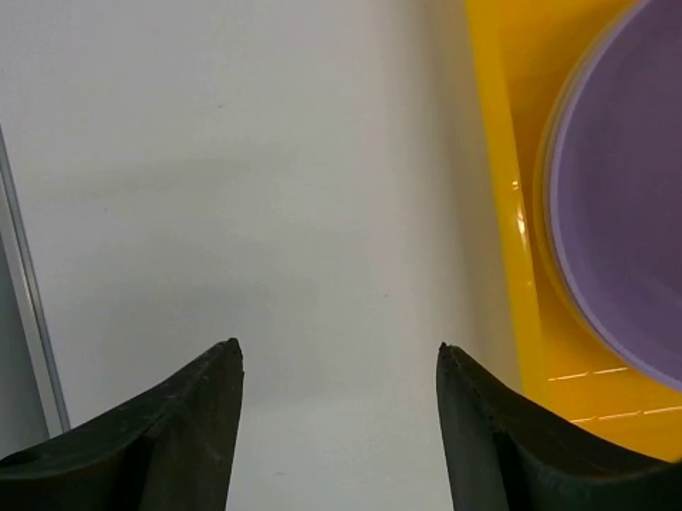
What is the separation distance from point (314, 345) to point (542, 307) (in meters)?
0.13

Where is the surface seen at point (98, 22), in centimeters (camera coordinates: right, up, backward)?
(-13.6, 13.1, -32.5)

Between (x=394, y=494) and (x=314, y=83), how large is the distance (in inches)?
9.54

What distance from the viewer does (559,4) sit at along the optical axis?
290 millimetres

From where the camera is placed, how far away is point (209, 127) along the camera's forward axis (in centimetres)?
32.2

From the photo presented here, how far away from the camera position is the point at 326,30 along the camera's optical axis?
30.9cm

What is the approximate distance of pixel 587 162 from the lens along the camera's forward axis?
0.24 m

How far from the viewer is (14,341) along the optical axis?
1.150ft

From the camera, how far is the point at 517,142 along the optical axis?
29.7 centimetres

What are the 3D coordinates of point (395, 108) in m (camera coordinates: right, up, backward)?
(0.030, 0.080, -0.307)

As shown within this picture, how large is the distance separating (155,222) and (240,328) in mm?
79

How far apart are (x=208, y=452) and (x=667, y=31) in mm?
239

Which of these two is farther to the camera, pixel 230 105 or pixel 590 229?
pixel 230 105

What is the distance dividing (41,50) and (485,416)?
0.34 metres

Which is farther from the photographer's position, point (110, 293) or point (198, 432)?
point (110, 293)

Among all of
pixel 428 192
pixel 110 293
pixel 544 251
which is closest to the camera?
pixel 544 251

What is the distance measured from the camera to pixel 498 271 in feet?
1.00

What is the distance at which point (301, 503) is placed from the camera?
1.087 ft

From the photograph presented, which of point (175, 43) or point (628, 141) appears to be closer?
point (628, 141)

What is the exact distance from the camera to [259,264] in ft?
1.06

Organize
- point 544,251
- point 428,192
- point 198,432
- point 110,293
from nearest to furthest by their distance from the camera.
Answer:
point 198,432
point 544,251
point 428,192
point 110,293

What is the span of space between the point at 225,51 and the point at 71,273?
0.16 meters

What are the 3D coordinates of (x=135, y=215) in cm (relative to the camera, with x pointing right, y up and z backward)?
(-11.9, 2.3, -33.1)
